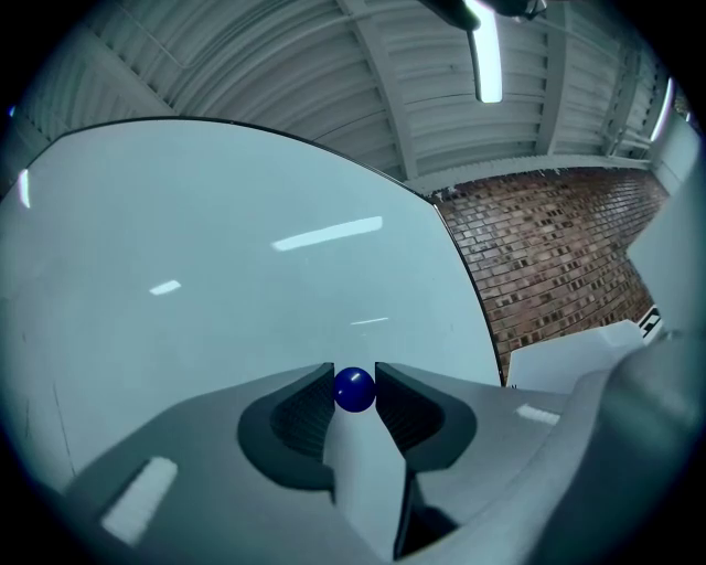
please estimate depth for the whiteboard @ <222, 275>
0.111 m
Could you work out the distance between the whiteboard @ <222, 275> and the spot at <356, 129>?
1.566 m
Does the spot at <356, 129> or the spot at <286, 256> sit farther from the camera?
the spot at <356, 129>
